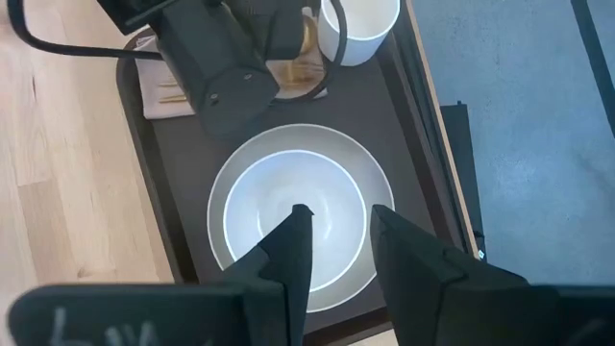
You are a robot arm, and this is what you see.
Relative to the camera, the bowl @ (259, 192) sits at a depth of 365mm.
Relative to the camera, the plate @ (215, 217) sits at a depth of 368mm.
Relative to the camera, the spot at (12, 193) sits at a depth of 376mm.
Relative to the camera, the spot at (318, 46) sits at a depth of 411mm.
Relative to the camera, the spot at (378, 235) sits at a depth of 95mm.
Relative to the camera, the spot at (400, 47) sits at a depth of 411mm.
